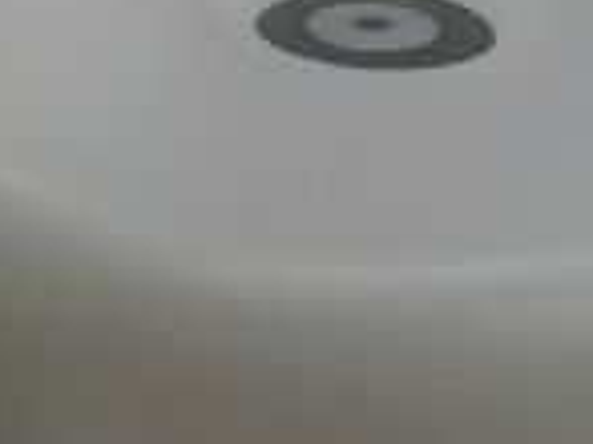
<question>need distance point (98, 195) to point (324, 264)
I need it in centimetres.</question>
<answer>1.4cm.</answer>
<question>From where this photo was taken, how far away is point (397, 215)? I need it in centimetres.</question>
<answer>5.1cm.</answer>
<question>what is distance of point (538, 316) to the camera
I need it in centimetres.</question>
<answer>4.8cm.</answer>
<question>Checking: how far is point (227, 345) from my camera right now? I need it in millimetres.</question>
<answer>49mm.</answer>
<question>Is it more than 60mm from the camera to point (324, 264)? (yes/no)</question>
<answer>No.</answer>
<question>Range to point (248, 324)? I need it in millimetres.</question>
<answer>48mm.</answer>
